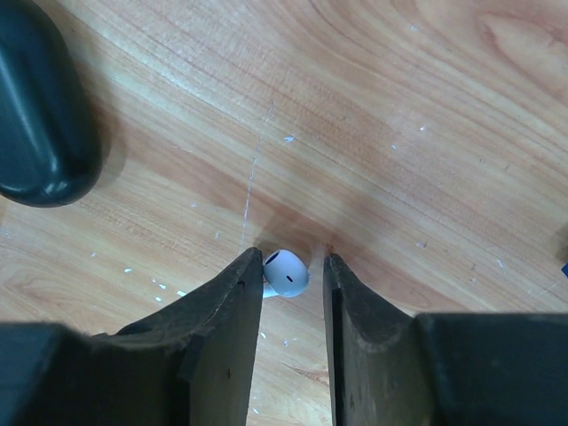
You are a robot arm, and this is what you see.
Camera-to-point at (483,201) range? 131 millimeters
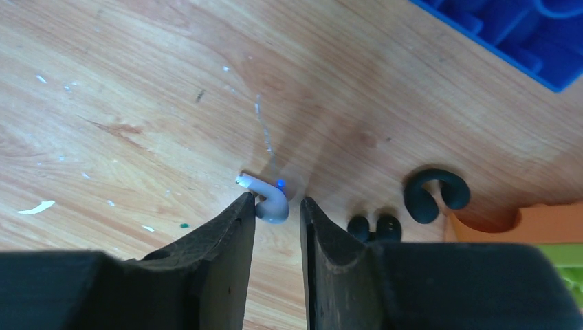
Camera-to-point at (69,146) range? 147 millimeters
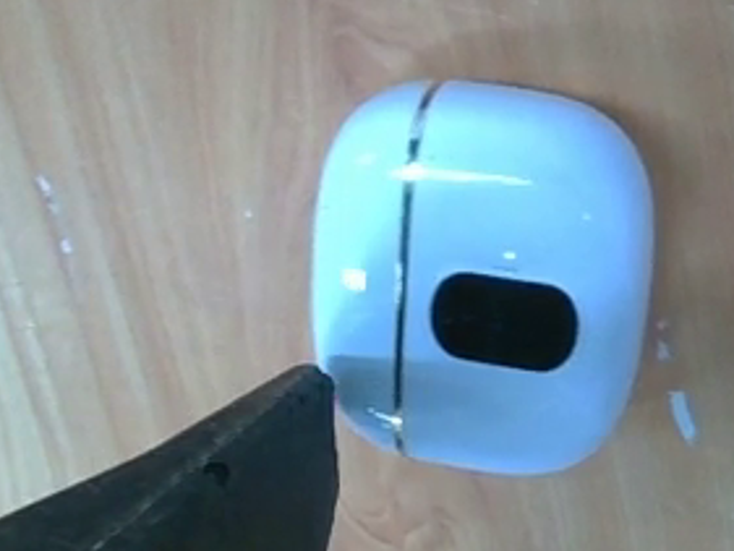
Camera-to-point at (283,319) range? 181 millimeters
